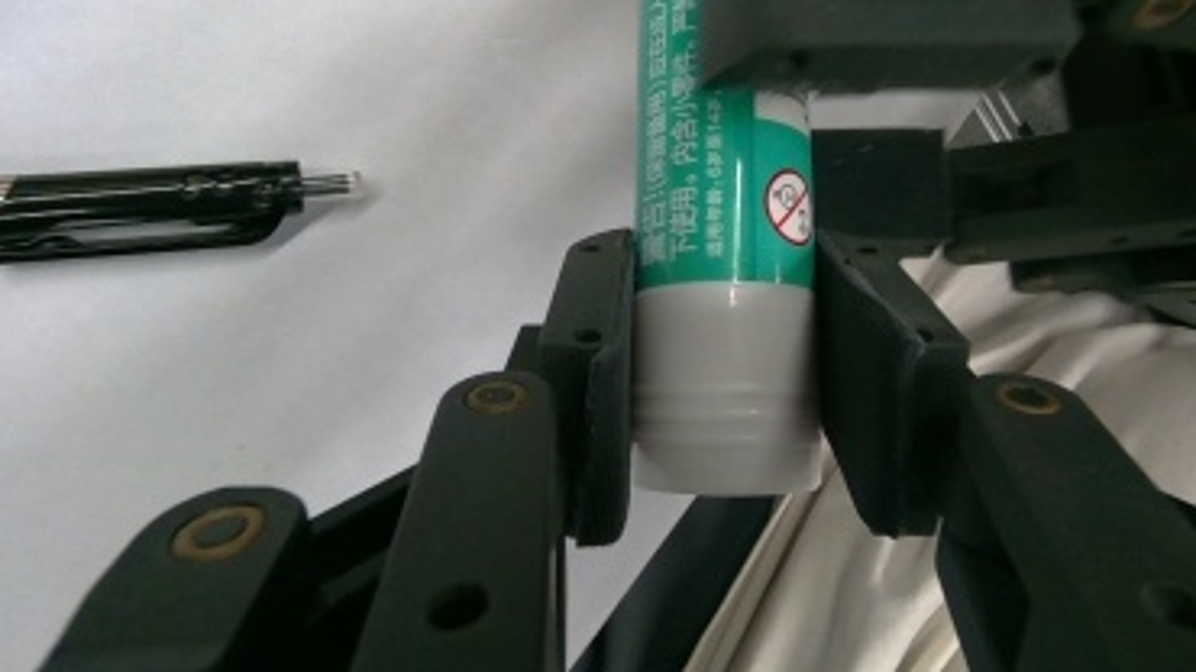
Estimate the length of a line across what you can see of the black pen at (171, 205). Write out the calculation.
Real size ≈ 1.5 cm
Edges: (170, 170), (174, 250)
Apparent size = √((174 - 170)² + (250 - 170)²) = 80 px
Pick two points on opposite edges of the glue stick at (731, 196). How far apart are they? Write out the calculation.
Real size ≈ 2.3 cm
Edges: (638, 195), (809, 197)
Apparent size = √((809 - 638)² + (197 - 195)²) = 171 px
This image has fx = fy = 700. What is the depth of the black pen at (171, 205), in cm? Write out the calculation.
Depth = focal length · real size / apparent size = 700 · 1.5 / 80 = 13.1 cm
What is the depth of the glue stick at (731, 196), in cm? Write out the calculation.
Depth = focal length · real size / apparent size = 700 · 2.3 / 171 = 9.4 cm
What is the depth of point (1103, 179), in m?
0.120
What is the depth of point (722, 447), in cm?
8.9
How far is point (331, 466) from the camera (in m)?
0.146
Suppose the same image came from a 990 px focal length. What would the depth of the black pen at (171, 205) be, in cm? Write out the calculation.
Depth = focal length · real size / apparent size = 990 · 1.5 / 80 = 18.6 cm
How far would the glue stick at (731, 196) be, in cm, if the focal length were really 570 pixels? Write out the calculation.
Depth = focal length · real size / apparent size = 570 · 2.3 / 171 = 7.7 cm
